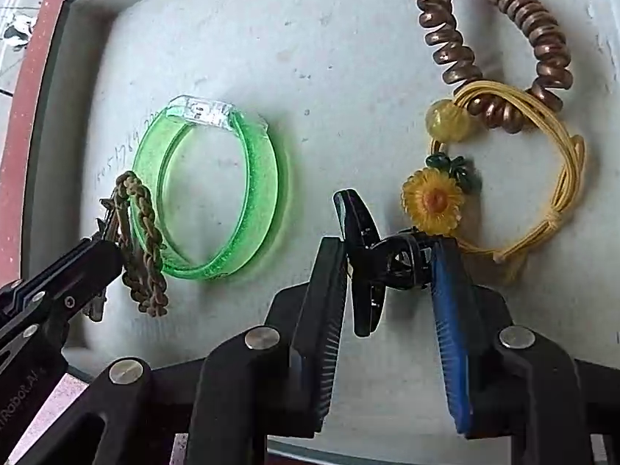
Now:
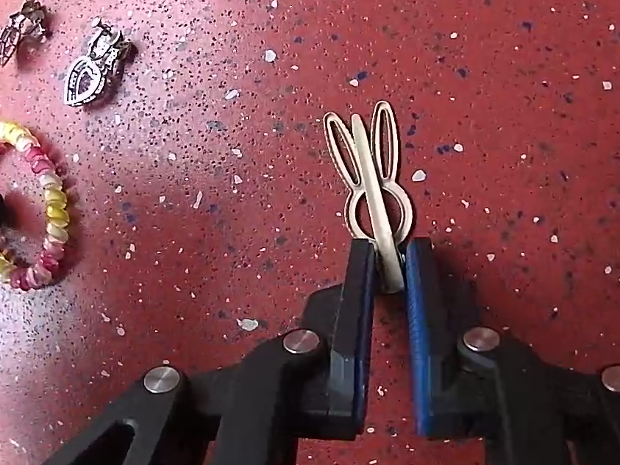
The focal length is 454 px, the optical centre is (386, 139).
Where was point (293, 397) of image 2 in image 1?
on the gripper
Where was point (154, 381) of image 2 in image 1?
on the gripper
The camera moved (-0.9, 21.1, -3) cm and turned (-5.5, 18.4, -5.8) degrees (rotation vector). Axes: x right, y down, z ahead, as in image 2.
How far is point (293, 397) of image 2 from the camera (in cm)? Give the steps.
In image 1: it moves with the camera, so can't triangulate
Depth ≈ 6.5 cm
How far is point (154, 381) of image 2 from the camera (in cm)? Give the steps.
In image 1: it moves with the camera, so can't triangulate
Depth ≈ 6.1 cm
